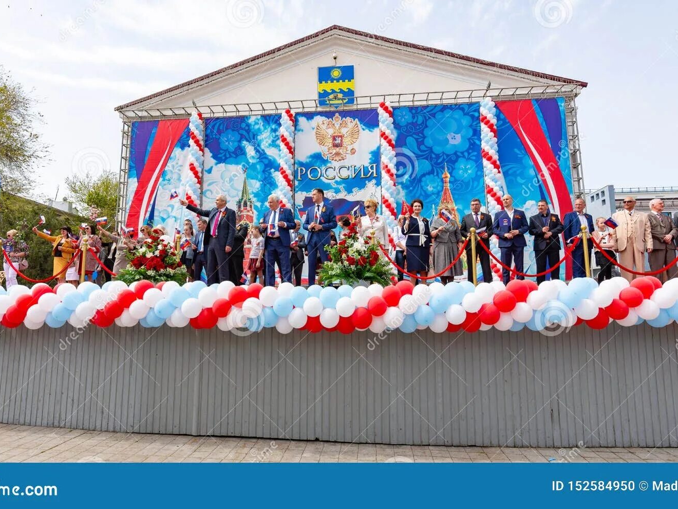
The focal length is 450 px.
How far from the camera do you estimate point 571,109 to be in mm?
11156

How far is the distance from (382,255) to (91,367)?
3737mm

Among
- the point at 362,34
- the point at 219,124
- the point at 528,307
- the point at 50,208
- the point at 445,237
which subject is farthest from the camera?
the point at 50,208

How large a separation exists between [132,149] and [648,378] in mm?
12287

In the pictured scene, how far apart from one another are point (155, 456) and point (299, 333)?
5.76ft

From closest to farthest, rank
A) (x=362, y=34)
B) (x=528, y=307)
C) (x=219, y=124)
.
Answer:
(x=528, y=307) < (x=219, y=124) < (x=362, y=34)

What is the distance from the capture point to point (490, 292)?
435 centimetres

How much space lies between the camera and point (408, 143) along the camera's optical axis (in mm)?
11260

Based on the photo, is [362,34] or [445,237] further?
[362,34]

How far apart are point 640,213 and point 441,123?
547cm

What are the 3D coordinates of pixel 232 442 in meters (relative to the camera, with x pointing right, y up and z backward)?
(-1.08, -1.90, -4.52)

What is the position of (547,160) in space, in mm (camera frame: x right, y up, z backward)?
(4965, 2250, -10935)

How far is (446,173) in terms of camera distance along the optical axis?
11.1m

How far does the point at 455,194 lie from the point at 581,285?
6983mm

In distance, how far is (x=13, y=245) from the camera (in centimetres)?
893

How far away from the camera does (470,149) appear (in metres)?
11.1

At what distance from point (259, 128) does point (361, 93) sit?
152 inches

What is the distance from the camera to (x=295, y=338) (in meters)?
4.76

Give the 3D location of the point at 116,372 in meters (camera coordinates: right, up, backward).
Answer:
(-2.42, -1.28, -4.80)

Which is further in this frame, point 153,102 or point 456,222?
point 153,102

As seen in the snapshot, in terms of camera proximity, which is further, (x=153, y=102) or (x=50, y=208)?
(x=50, y=208)

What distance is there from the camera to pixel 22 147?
19718 mm

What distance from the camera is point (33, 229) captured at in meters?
7.16
